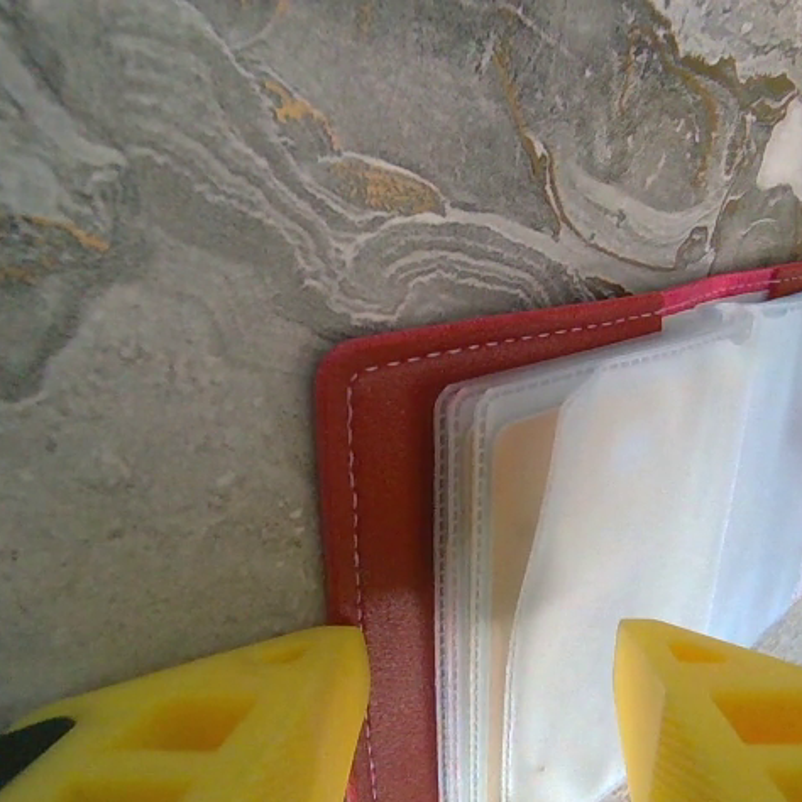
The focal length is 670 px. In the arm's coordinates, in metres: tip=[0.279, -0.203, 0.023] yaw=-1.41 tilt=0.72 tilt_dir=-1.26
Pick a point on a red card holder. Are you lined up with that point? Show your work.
Red card holder: pixel (381, 384)
Where the gripper would land if it went straight down: (470, 647)
Offset right in the picture ≈ -0.009 m
Offset up in the picture ≈ 0.040 m
Picture right, in the arm's axes = (cos(yaw), sin(yaw)) = (cos(-1.41), sin(-1.41)) = (0.160, -0.987)
Picture up, in the arm's axes = (-sin(yaw), cos(yaw)) = (0.987, 0.160)
Move = offset right × picture right + offset up × picture up = -0.009 × (0.160, -0.987) + 0.040 × (0.987, 0.160) = (0.038, 0.015) m
Target = tip + move = (0.279, -0.203) + (0.038, 0.015) = (0.317, -0.188) m
Length of the move = √(0.038² + 0.015²) = 0.041 m
Lined up (within 0.02 m)? 0.041 ≥ 0.02, so no
